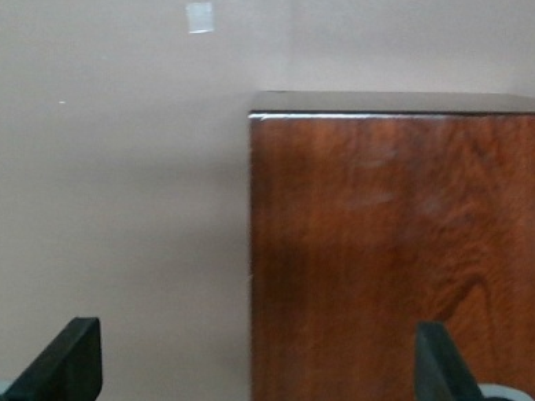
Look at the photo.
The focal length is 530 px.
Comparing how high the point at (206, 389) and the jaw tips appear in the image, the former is lower.
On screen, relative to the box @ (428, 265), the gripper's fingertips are lower.
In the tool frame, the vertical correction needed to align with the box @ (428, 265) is 4.5 cm down.
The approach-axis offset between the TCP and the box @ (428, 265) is 19.3 cm.
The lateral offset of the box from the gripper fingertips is 10.2 cm to the right.
